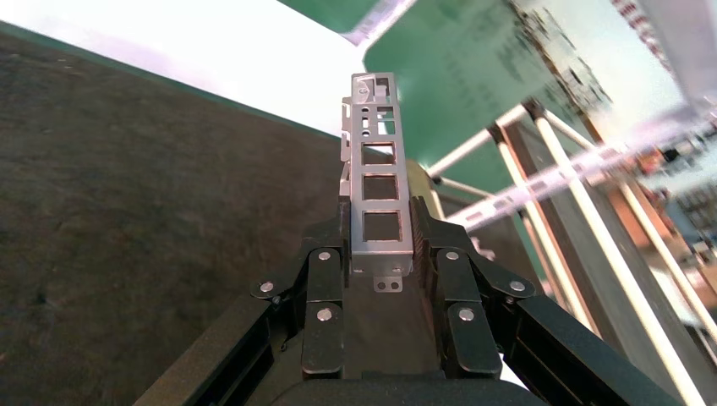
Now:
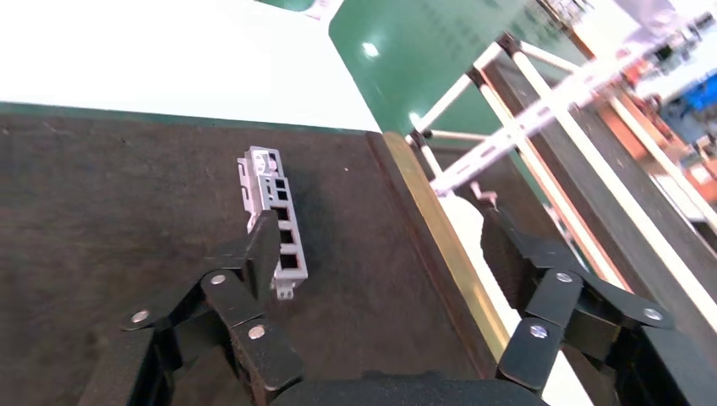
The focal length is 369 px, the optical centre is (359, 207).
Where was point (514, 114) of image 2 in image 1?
[527, 176]
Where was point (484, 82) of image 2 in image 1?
[503, 140]
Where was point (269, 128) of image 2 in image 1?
[287, 123]
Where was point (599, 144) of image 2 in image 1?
[606, 224]
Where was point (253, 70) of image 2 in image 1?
[283, 67]
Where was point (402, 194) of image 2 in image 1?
hidden
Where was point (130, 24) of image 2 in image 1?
out of view
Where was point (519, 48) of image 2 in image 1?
[543, 115]
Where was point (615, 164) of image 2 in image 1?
[619, 247]
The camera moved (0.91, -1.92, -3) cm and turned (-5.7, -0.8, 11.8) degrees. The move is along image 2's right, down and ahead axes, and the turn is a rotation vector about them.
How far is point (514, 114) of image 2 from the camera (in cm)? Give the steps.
In image 1: (527, 176)
Lens distortion: small
With the camera's turn undone = (527, 176) rotated by (5.7, 0.8, -11.8) degrees = (522, 103)
Parallax in y = 103 − 114 = -11 px
Pixels from centre = 103 − 207 = -104 px
Depth = (focal length × move down − pixels from centre × move ahead) ÷ parallax = (369 × (-1.92) − (-104) × (-3)) ÷ (-11) = (-708.48 − 312) ÷ (-11) = -1020.48 ÷ (-11) = 92.8 cm
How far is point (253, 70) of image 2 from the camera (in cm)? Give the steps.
In image 1: (283, 67)
Lens distortion: small
With the camera's turn undone = (283, 67) rotated by (5.7, 0.8, -11.8) degrees = (253, 43)
Parallax in y = 43 − 70 = -27 px
Pixels from centre = 43 − 207 = -164 px
Depth = (focal length × move down − pixels from centre × move ahead) ÷ parallax = (369 × (-1.92) − (-164) × (-3)) ÷ (-27) = (-708.48 − 492) ÷ (-27) = -1200.48 ÷ (-27) = 44.5 cm
